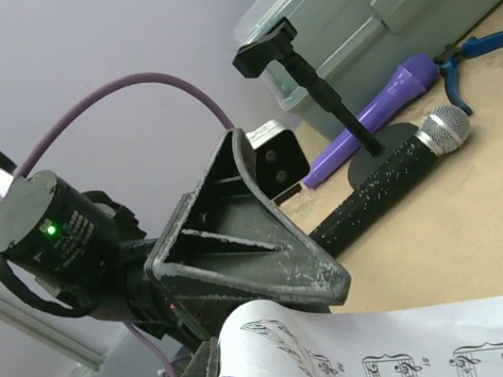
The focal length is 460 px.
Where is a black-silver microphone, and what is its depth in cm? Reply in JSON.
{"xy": [442, 132], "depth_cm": 48.5}
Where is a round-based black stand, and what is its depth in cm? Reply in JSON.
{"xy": [364, 158], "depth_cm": 60.9}
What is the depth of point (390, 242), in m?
0.507
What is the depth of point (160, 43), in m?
0.793
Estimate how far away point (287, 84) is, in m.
0.646
